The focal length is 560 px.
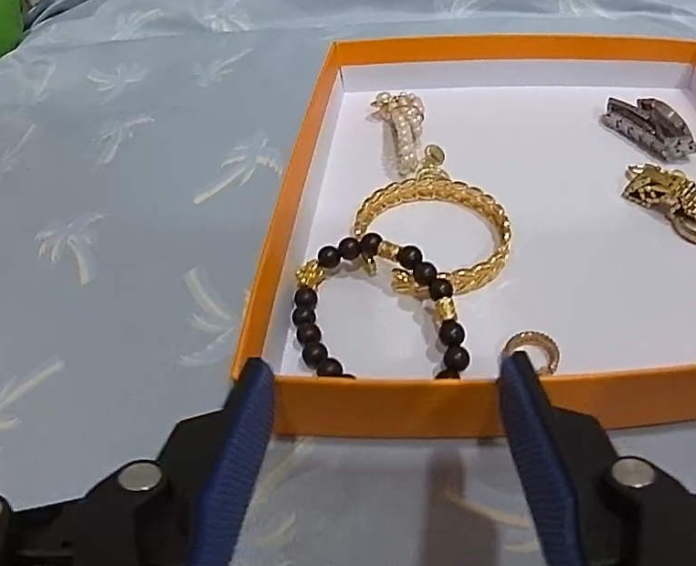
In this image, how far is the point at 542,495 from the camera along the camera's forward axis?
3.33 inches

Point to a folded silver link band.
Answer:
(648, 124)

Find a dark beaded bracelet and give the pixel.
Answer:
[374,308]

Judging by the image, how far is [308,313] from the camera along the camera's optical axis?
0.19 metres

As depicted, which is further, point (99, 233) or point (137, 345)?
point (99, 233)

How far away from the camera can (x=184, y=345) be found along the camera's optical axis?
191 millimetres

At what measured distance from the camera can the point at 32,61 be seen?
0.39 metres

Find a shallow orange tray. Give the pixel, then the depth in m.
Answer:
(400,408), 0.144 m

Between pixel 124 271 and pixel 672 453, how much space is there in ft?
0.69

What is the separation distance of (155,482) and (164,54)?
0.37m

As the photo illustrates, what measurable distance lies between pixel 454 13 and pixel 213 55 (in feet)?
0.58

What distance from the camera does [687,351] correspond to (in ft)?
0.52

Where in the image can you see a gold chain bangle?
(436, 226)

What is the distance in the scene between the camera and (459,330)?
0.17 meters

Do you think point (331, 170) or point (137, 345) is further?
point (331, 170)

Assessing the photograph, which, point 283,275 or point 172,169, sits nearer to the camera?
point 283,275

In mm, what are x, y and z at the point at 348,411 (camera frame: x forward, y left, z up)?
(147, 0, -34)

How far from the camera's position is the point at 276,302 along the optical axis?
179 mm

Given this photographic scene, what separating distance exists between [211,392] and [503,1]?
336mm

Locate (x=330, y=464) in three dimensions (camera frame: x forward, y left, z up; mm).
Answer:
(154, 5, -52)

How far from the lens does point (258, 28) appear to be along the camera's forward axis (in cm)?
38.9

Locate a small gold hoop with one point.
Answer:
(532, 340)

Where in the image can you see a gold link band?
[690, 201]
